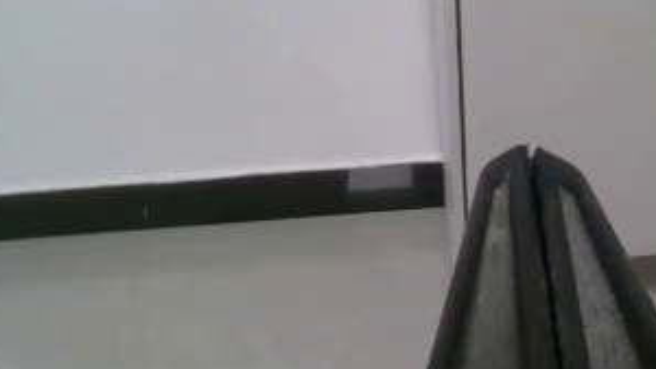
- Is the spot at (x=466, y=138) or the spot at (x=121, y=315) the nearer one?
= spot at (x=466, y=138)
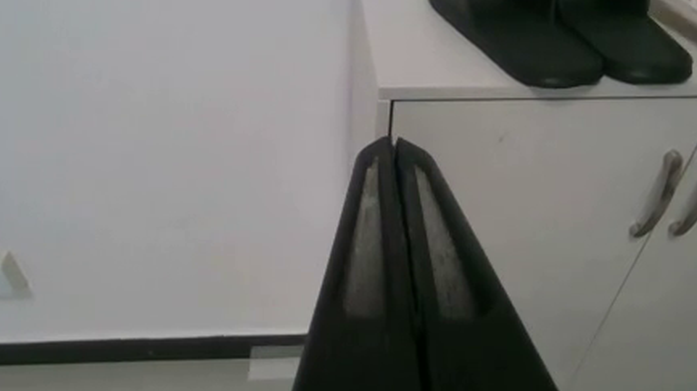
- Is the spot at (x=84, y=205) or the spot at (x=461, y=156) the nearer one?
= spot at (x=461, y=156)
